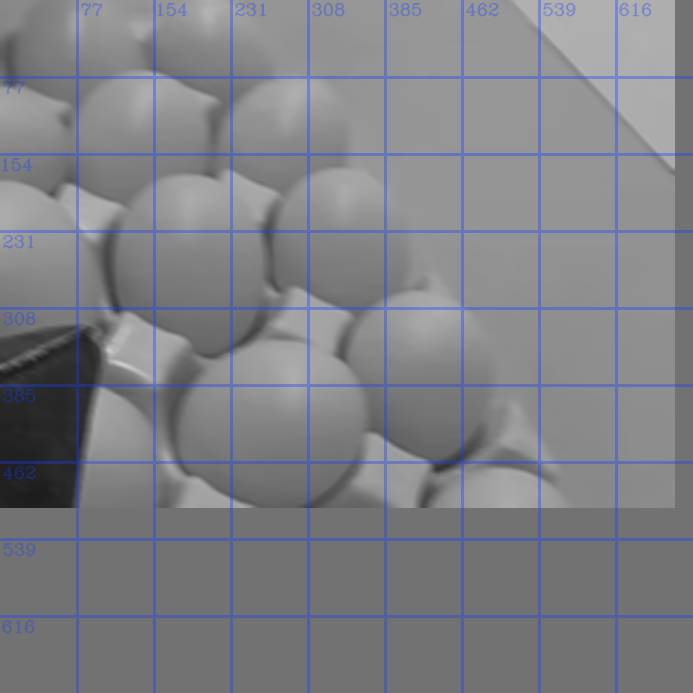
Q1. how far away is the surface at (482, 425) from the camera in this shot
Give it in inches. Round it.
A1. 10 inches, roughly.

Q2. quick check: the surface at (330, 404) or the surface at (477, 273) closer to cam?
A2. The surface at (330, 404) is closer to the camera.

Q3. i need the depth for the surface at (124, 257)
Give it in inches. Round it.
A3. Roughly 10 inches from the viewpoint.

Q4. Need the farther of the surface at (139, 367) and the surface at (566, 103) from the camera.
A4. Looks like the surface at (566, 103).

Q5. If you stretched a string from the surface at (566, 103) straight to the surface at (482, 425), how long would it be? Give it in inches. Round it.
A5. Close to 9 inches.

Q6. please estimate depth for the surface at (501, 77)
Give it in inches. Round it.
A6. Roughly 17 inches from the viewpoint.

